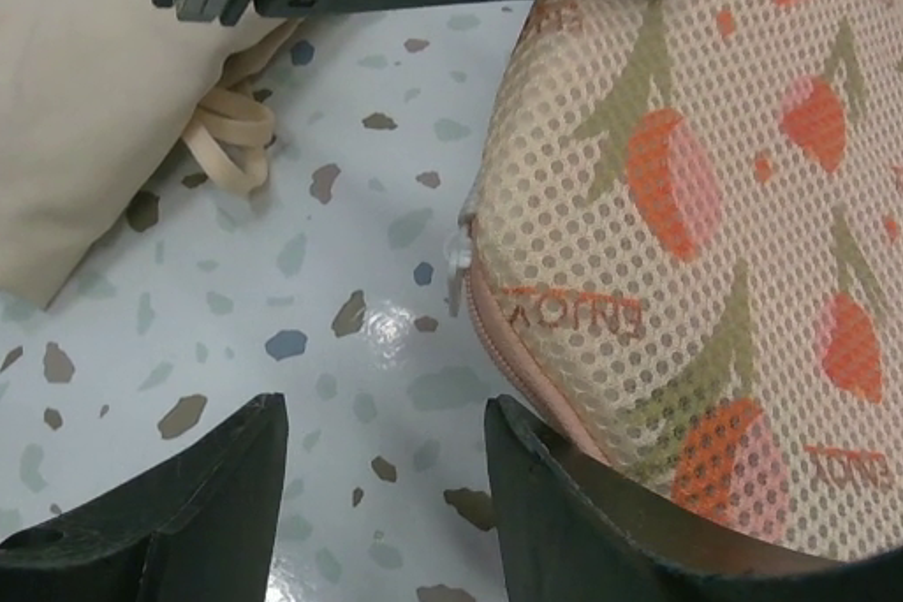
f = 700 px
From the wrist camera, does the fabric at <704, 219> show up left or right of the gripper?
right
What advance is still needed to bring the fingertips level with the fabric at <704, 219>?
19 mm
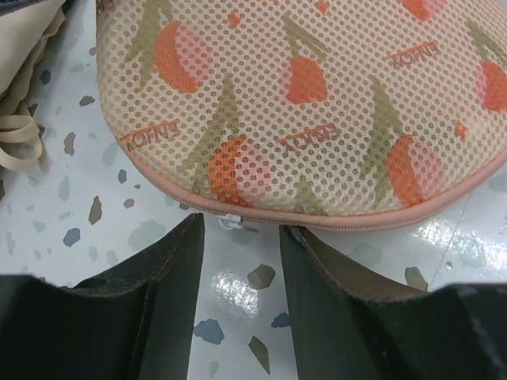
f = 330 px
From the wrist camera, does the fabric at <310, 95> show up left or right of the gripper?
right
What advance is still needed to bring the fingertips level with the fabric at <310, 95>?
25 mm
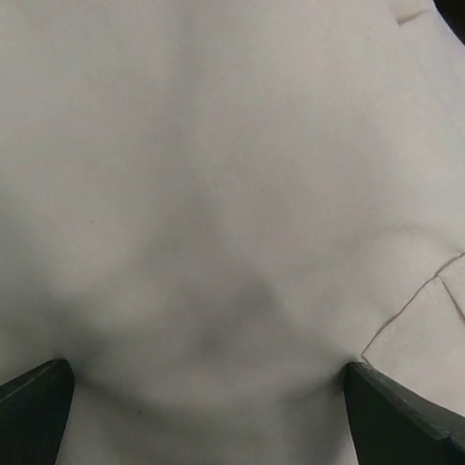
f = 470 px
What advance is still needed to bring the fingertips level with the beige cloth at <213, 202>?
32 mm
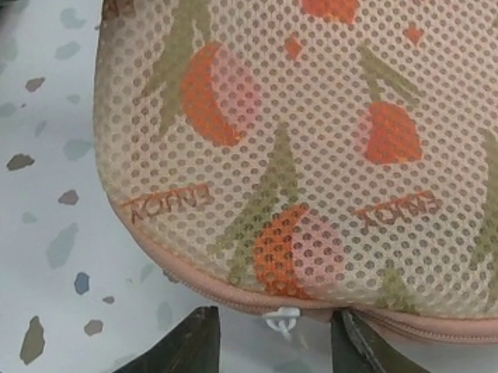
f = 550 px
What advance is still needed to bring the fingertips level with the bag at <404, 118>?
46 mm
